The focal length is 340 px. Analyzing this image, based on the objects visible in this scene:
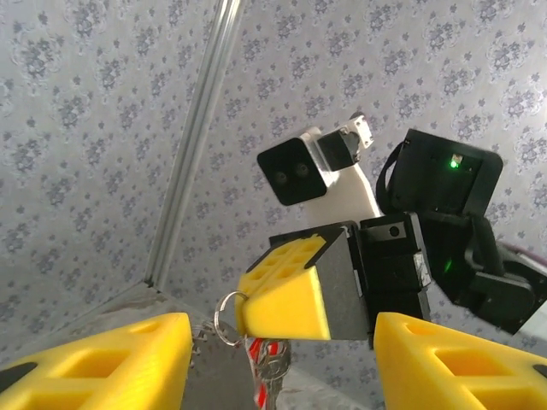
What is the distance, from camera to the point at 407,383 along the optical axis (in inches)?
2.84

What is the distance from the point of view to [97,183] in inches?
23.47

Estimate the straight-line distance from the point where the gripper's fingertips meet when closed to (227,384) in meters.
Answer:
0.07

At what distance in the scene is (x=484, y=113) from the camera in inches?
23.95

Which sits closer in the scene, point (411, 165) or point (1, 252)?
point (411, 165)

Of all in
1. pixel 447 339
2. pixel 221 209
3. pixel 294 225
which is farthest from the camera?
pixel 221 209

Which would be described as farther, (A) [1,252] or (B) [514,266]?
(A) [1,252]

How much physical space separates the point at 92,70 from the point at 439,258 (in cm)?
52.1

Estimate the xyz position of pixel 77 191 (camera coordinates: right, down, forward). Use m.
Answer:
(-0.338, -0.023, 0.561)

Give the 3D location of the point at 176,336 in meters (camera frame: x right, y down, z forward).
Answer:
(-0.025, 0.033, 0.083)

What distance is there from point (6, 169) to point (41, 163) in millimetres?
47

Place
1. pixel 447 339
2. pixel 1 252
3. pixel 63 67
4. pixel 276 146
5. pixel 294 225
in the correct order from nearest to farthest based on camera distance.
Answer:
pixel 447 339
pixel 276 146
pixel 63 67
pixel 1 252
pixel 294 225

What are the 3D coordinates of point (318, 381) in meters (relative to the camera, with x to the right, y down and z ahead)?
(0.093, 0.402, 0.762)

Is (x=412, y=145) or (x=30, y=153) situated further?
(x=30, y=153)

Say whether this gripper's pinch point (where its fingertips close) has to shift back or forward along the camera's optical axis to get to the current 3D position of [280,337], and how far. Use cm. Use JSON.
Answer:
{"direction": "forward", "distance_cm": 5.8}

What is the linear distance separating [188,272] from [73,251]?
32.5 cm

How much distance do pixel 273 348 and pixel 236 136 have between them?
66.0cm

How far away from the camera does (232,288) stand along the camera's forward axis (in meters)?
0.86

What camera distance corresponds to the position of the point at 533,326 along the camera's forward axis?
26.6 centimetres

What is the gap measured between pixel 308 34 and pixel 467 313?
0.66m

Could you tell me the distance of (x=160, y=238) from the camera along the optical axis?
2.825 ft

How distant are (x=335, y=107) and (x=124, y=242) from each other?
1.785ft

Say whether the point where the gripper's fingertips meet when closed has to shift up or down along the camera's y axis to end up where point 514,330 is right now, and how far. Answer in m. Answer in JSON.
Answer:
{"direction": "down", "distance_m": 0.064}

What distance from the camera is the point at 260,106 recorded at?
2.425 ft

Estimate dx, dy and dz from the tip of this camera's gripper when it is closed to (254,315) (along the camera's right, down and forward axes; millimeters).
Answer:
(-12, 14, 57)

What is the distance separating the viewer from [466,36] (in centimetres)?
59.3

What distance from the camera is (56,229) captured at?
55.3cm
